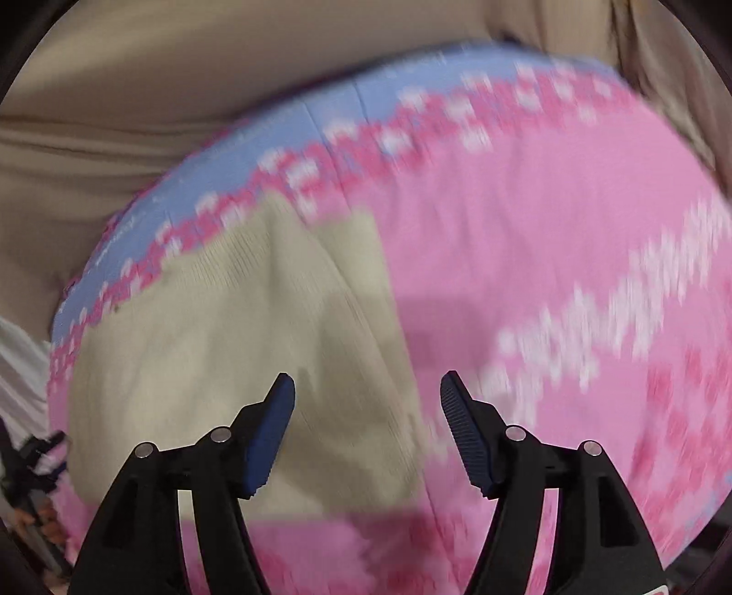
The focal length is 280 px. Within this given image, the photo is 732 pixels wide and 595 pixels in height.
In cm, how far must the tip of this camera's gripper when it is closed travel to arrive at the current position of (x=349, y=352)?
7.0

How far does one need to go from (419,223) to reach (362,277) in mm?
67

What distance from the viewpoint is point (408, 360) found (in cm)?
19.3

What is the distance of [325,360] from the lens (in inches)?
7.90

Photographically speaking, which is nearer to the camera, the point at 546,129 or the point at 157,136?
the point at 546,129

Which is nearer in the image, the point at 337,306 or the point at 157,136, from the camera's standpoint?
the point at 337,306

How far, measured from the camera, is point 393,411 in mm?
180

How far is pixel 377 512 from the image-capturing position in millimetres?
158

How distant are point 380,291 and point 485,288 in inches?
3.13

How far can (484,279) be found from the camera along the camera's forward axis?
0.197 metres

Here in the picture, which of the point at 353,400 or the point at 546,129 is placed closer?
the point at 353,400

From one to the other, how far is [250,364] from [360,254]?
130mm

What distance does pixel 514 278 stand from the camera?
19.0cm

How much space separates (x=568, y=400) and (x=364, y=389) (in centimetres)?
14.5

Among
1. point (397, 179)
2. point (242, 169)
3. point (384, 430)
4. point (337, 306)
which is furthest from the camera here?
point (242, 169)

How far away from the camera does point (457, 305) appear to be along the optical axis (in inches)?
7.73

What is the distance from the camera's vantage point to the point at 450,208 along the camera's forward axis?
0.740 feet

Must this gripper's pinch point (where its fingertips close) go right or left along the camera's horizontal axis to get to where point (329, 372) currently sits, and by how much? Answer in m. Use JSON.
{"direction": "left", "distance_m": 0.028}

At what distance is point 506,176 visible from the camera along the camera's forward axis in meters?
0.223

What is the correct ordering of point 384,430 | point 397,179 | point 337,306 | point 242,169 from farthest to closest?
1. point 242,169
2. point 397,179
3. point 337,306
4. point 384,430

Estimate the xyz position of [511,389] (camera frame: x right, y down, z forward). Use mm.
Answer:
(96, 55, 165)

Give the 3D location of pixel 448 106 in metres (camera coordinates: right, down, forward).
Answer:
(0.100, -0.247, 0.274)

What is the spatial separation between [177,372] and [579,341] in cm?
35.7

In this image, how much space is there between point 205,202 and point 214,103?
0.675 ft

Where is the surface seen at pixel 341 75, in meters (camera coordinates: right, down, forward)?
(-0.045, -0.396, 0.361)

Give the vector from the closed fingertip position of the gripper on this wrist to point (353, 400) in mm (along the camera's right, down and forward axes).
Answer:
(-10, 28, 58)

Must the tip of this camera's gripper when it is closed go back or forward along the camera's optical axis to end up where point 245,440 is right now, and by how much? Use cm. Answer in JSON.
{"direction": "back", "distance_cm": 5.8}
